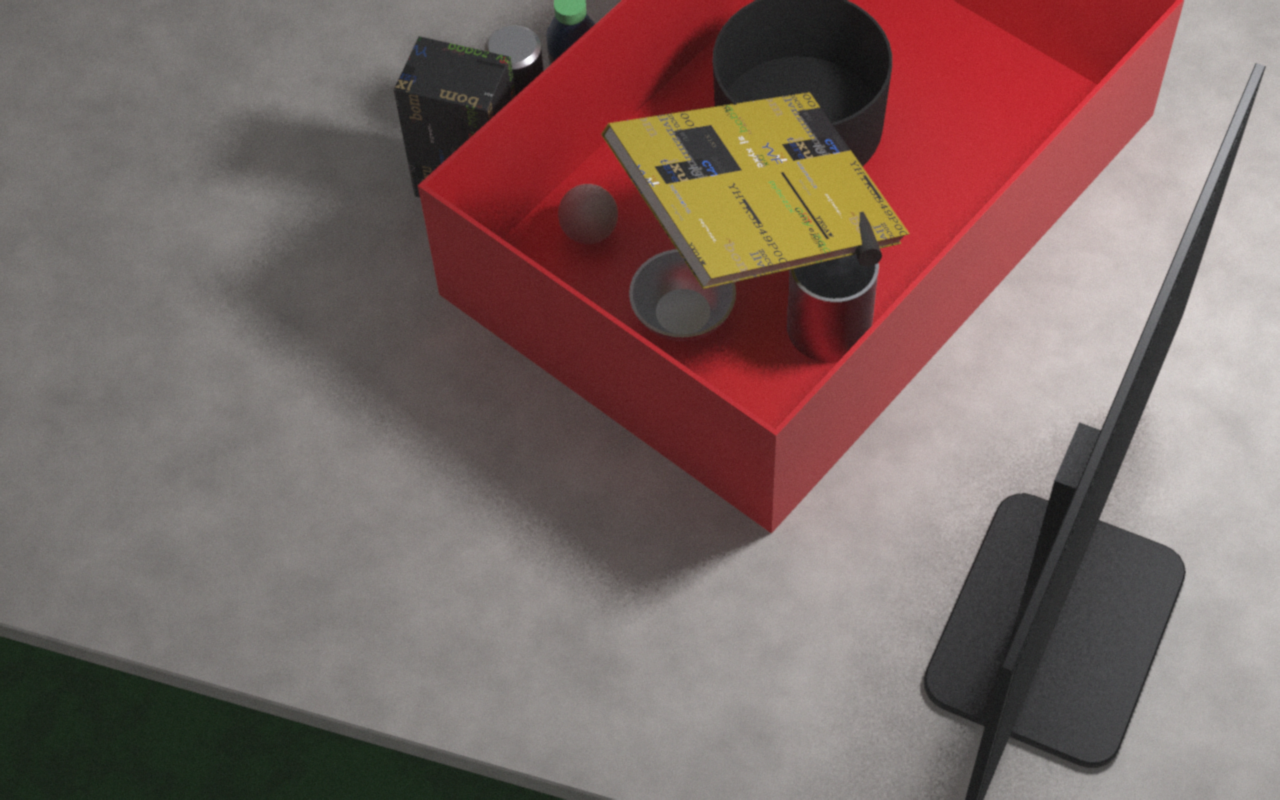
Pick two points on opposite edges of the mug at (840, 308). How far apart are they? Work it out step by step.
Physical size ≈ 7.6 cm
Endpoints: (788, 305), (873, 310)
Apparent size = √((873 − 788)² + (310 − 305)²) = 85 px
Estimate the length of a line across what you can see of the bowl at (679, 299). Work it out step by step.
Physical size ≈ 9.3 cm
Endpoints: (635, 273), (721, 323)
Apparent size = √((721 − 635)² + (323 − 273)²) = 99 px
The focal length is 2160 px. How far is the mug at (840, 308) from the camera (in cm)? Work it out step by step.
Distance = focal length × physical size ÷ apparent size = 2160 × 7.6 ÷ 85 = 193.1 cm
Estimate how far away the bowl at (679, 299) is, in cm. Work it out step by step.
Distance = focal length × physical size ÷ apparent size = 2160 × 9.3 ÷ 99 = 202.9 cm
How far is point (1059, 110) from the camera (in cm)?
212.8
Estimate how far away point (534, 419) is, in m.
1.965
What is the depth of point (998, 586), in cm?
185.3
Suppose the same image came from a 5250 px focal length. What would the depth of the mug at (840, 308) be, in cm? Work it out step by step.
Distance = focal length × physical size ÷ apparent size = 5250 × 7.6 ÷ 85 = 469.4 cm
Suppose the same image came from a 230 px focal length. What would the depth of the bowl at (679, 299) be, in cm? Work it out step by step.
Distance = focal length × physical size ÷ apparent size = 230 × 9.3 ÷ 99 = 21.6 cm
